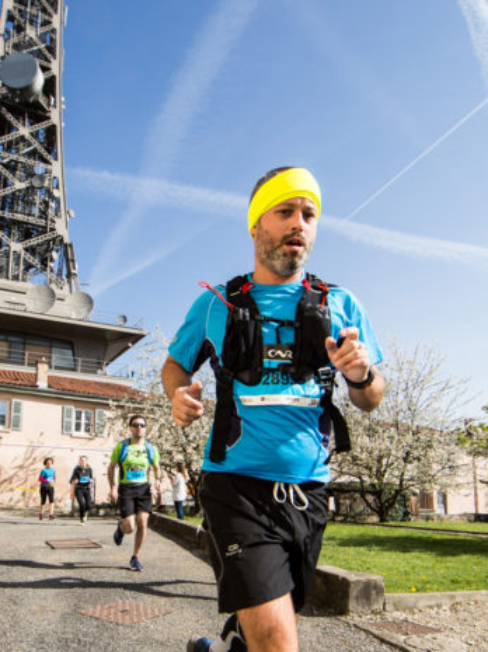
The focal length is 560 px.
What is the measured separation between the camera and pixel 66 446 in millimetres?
29142

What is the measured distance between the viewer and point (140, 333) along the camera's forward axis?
126 feet

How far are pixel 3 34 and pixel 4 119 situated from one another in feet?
24.4

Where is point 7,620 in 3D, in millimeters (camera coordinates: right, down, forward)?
(-1995, 2479, 4302)

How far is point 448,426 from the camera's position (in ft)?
80.8

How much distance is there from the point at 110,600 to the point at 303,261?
14.7 feet

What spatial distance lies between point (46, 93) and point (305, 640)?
54666 mm

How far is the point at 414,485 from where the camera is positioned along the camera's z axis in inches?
927

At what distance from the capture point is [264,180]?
2383 mm

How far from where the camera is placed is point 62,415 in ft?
97.1

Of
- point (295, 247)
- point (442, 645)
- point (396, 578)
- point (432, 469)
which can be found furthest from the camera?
point (432, 469)

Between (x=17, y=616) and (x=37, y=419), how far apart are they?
85.8 ft

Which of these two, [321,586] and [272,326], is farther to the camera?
[321,586]

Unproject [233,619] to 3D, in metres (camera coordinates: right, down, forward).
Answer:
(-0.04, 1.19, 2.14)

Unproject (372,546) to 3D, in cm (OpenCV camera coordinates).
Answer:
(263, 452, 1124)

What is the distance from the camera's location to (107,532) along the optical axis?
13672 millimetres

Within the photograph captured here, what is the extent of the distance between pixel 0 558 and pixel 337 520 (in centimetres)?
1826

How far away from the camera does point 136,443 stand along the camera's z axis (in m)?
7.84

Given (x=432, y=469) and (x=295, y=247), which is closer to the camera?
(x=295, y=247)

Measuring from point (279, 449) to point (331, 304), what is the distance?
65 centimetres

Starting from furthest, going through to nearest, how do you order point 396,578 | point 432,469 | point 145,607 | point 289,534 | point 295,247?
point 432,469
point 396,578
point 145,607
point 295,247
point 289,534

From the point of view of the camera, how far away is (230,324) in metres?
2.12

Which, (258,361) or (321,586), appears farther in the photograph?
(321,586)
